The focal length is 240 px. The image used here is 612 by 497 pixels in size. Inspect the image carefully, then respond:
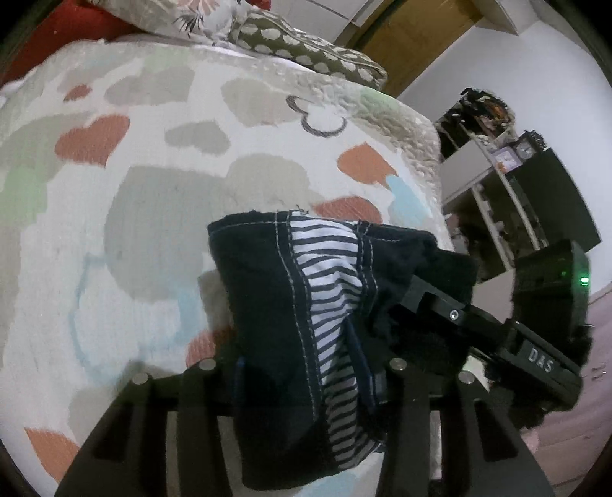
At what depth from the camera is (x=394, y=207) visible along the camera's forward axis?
300 millimetres

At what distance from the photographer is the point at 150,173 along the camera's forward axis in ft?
0.529

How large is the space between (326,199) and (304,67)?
1.354 ft

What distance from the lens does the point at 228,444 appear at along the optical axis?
0.108 metres

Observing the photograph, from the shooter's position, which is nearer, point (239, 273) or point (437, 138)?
point (239, 273)

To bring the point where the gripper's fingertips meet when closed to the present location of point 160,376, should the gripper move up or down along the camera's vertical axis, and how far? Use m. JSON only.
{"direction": "down", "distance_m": 0.040}

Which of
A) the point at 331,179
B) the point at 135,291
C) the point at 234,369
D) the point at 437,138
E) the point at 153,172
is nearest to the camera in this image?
the point at 234,369

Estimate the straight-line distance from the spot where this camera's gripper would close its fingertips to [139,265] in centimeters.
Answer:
11.6

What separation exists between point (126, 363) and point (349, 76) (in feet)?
2.166

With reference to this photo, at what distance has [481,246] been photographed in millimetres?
1259

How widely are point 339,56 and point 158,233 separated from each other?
590 millimetres

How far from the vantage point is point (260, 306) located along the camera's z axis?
4.09 inches

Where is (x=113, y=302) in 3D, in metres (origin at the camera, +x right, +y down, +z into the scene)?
(-0.125, 0.030, 0.114)

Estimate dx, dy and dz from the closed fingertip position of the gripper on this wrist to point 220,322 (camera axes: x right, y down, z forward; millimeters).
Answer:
(-56, 9, 17)

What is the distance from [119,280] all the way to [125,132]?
0.519ft

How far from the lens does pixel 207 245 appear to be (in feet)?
0.540

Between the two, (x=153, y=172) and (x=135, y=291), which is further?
(x=153, y=172)

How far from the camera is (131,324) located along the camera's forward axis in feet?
0.381

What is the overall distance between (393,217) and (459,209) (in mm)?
1490

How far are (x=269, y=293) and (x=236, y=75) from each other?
0.357 metres

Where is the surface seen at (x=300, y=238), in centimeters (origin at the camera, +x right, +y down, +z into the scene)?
(-0.2, -0.9, 11.3)

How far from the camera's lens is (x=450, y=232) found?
52.92 inches

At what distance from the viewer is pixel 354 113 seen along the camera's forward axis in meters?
0.387

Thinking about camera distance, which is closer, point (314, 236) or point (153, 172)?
point (314, 236)

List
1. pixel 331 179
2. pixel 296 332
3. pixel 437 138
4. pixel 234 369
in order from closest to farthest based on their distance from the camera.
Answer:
pixel 234 369
pixel 296 332
pixel 331 179
pixel 437 138

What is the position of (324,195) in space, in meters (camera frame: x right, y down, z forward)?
(0.023, -0.067, 0.250)

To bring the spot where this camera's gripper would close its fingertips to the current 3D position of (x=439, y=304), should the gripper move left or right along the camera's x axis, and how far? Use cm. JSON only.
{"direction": "right", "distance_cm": 7.3}
